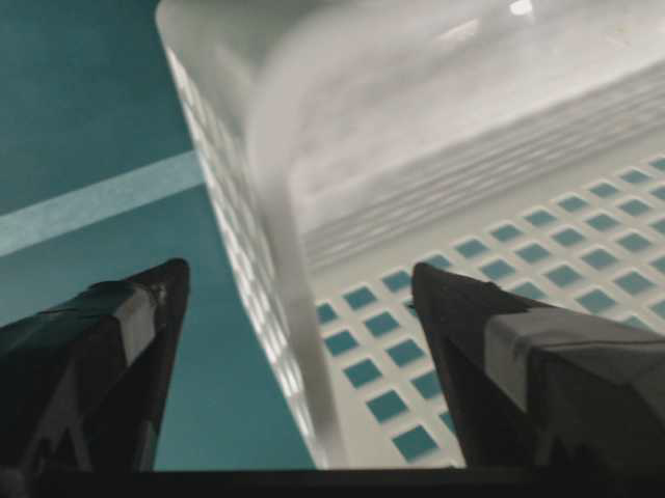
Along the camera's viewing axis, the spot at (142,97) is 20.2 cm out.
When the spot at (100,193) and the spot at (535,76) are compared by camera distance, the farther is the spot at (535,76).
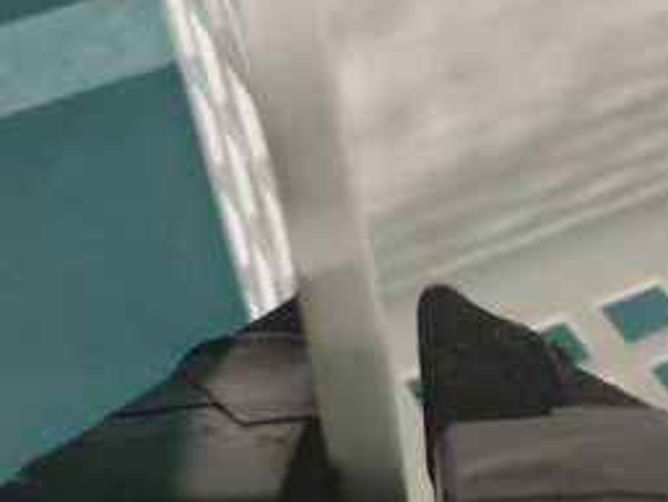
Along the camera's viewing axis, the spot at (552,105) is 24.9 cm out.
